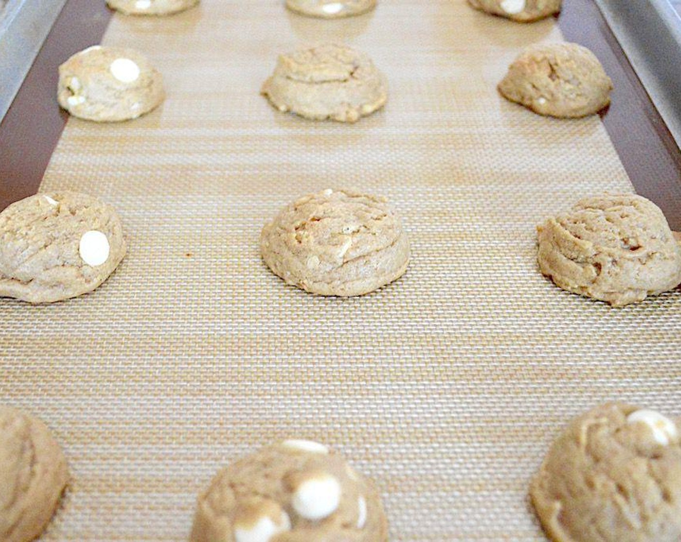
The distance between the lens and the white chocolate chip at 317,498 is 24.4 cm.
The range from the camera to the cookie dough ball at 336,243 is 31.8 cm.
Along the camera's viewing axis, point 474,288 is 32.7 cm out.
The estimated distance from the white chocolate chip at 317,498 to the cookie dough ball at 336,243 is 9.6 cm.
